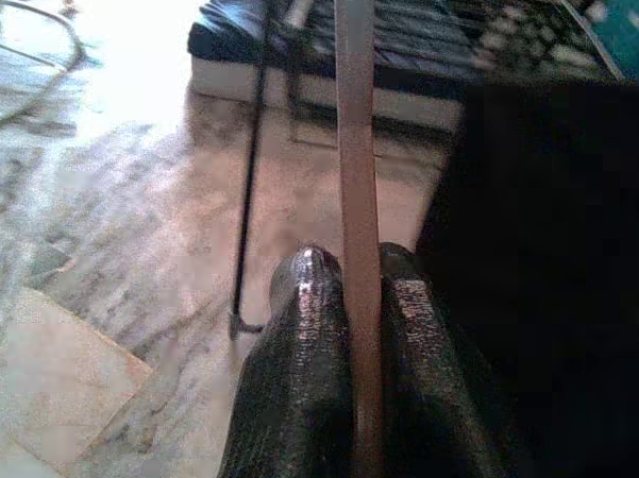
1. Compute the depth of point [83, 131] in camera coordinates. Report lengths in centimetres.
114.7 centimetres
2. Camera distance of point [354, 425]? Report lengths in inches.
2.5 inches
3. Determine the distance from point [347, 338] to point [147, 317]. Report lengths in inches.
33.7 inches
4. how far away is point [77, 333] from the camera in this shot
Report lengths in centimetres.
80.0 centimetres
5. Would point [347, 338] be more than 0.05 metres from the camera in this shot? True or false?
true
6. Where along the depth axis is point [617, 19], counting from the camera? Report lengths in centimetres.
87.0 centimetres
